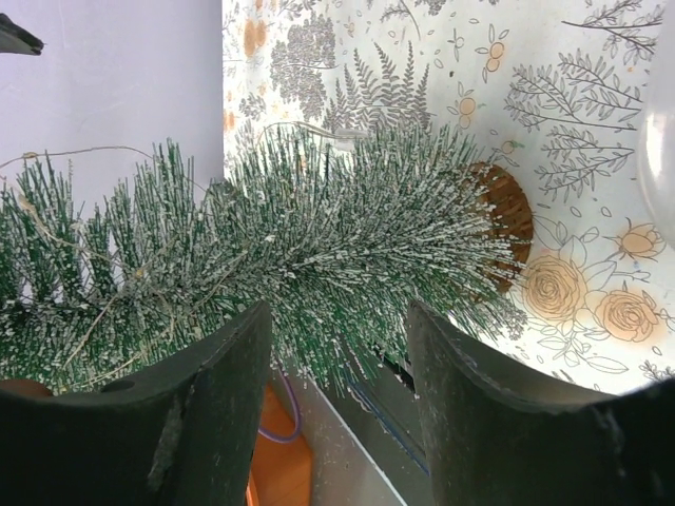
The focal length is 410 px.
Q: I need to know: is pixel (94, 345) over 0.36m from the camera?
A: nope
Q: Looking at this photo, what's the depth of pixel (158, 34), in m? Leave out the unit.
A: 0.665
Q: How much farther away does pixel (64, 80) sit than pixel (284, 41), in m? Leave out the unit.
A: 0.156
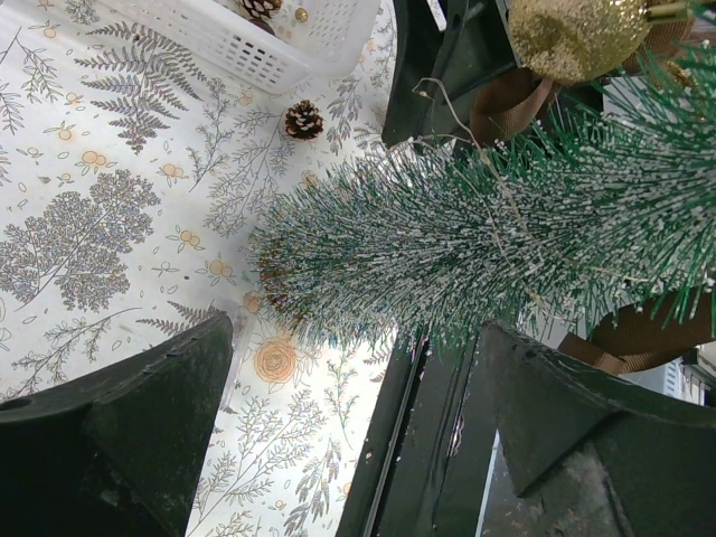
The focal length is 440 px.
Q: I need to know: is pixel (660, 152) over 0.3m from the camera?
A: nope
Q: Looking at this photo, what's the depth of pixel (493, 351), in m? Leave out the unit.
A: 0.136
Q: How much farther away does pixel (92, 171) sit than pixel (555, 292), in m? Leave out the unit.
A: 0.193
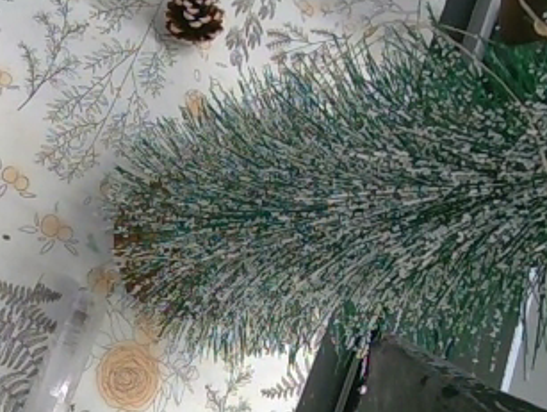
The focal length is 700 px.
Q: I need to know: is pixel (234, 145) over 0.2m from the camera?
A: yep
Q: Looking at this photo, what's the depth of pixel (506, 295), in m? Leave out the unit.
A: 0.209
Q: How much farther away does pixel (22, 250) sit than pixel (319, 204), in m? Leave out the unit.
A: 0.140
